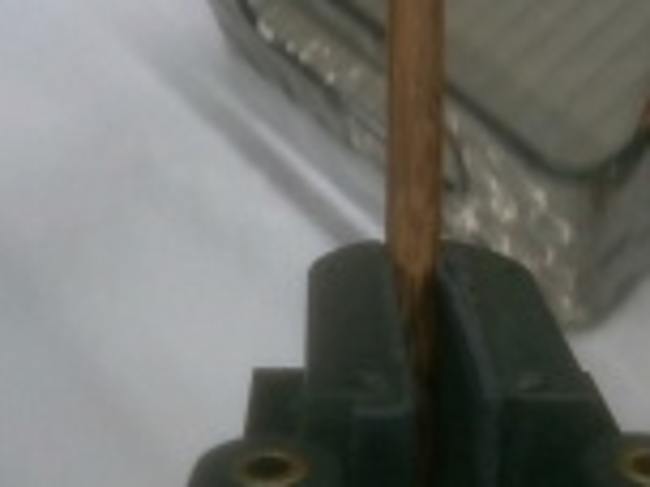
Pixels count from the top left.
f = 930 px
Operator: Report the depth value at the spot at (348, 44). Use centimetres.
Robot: 20.4 cm
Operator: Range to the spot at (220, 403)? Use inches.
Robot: 9.4 in
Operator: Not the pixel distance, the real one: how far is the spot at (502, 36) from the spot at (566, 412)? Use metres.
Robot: 0.215 m
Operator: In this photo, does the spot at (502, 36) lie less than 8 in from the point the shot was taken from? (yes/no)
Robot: no
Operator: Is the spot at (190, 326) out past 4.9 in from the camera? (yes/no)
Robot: yes
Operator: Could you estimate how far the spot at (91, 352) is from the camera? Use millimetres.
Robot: 255 mm
